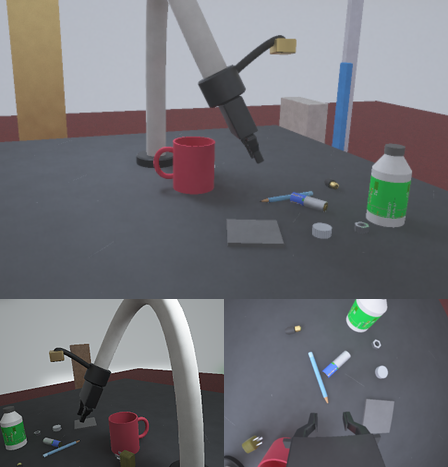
### Judging by depth only, is the nut seen at (374,345) nearer to the viewer than the charger seen at (251,444)?
no

### Please report the distance between the lens and the cap seen at (381,372).
27.1 cm

### How far would I have to move to get from the charger seen at (251,444) to the plug seen at (292,329) in a straight line?
24.9 cm

### If I'm looking through this camera, how far away is the battery seen at (336,363)?
24.5 cm

### Estimate, in the real 3D scene, the distance from the battery seen at (336,363) to the cap seen at (381,372).
10.7 cm

### Does the tile seen at (378,415) lie farther from the camera than the plug seen at (292,329)?
yes

